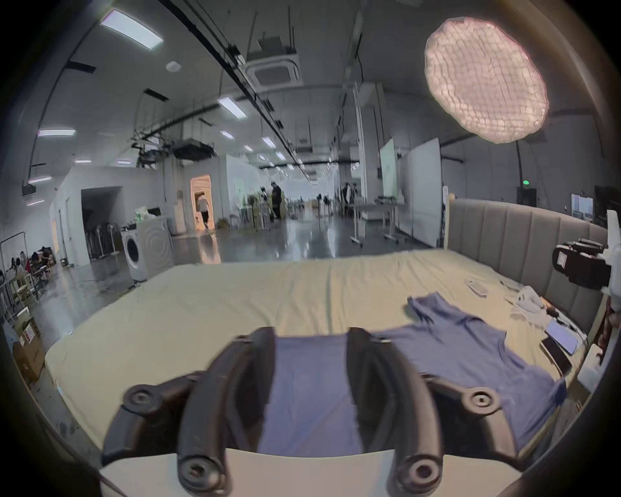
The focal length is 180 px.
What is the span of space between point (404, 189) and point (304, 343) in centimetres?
407.2

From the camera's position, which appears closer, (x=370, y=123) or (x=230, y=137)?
(x=370, y=123)

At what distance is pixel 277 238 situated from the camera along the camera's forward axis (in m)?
4.275

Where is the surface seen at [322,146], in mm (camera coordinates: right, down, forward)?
(507, -4433, 7129)

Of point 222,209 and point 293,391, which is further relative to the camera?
point 222,209

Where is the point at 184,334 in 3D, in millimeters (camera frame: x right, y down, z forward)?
(-385, 260, 438)

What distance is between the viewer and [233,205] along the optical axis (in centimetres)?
650.7

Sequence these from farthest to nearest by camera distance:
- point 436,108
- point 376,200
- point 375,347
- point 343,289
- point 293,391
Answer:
point 436,108
point 376,200
point 343,289
point 293,391
point 375,347

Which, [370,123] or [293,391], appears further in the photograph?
[370,123]

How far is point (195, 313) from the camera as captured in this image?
55.4 centimetres

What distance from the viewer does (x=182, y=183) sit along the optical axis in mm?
6068

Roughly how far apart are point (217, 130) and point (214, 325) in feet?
25.825

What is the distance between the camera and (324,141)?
7.058 metres

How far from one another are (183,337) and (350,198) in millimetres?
6843

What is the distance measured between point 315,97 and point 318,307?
7.241 meters

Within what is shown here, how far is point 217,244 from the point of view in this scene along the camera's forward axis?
4201 mm

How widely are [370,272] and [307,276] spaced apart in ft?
0.972

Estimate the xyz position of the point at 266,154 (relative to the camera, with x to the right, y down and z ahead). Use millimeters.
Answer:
(-1942, -4097, 7187)

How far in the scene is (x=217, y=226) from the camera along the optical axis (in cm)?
642.2

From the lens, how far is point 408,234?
11.639ft

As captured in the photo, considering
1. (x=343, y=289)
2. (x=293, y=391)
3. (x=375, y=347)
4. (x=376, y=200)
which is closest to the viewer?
(x=375, y=347)

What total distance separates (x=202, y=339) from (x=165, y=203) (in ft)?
25.437

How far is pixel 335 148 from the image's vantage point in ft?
23.082
